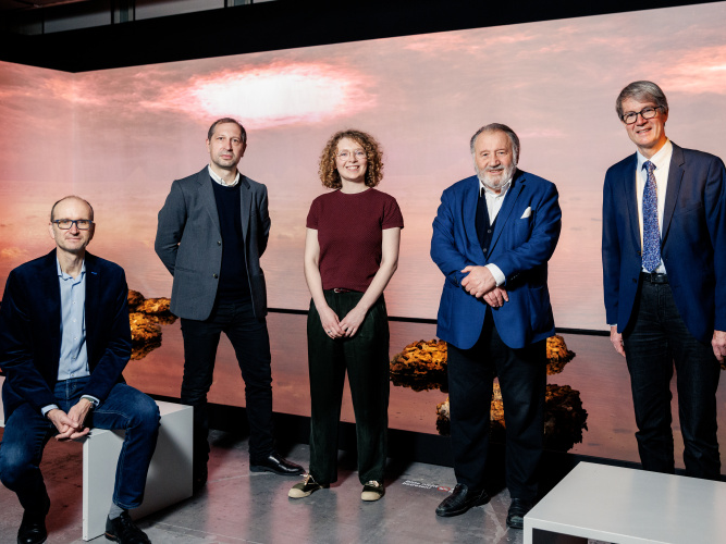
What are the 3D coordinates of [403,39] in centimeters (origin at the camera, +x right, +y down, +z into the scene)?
(37, -215, 709)

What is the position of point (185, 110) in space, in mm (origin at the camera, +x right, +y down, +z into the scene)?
(-1848, -1686, 8045)

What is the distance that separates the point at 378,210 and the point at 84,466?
1425 millimetres

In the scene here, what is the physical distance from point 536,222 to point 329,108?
16.0 ft

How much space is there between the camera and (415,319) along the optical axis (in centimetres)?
725

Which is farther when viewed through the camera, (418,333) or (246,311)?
(418,333)

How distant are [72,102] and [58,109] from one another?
185 mm

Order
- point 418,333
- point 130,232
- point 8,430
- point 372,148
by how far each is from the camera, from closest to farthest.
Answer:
point 8,430
point 372,148
point 418,333
point 130,232

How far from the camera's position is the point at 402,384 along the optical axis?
15.9ft

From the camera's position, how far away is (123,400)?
9.06ft

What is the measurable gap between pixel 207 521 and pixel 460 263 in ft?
4.45

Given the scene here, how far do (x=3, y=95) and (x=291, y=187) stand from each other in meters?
3.25

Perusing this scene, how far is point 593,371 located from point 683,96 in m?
2.38

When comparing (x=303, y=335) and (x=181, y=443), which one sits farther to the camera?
(x=303, y=335)

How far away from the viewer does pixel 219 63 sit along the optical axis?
7757 mm

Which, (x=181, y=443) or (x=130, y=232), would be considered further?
(x=130, y=232)

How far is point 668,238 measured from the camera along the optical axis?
257 cm

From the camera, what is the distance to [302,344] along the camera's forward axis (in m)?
6.42

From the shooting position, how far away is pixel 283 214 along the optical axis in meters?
7.73

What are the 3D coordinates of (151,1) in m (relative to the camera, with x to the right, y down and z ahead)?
(-2.06, -2.64, 7.54)

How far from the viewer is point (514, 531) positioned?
277cm

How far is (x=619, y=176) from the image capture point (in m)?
2.72

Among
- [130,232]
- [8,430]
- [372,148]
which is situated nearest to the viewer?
[8,430]
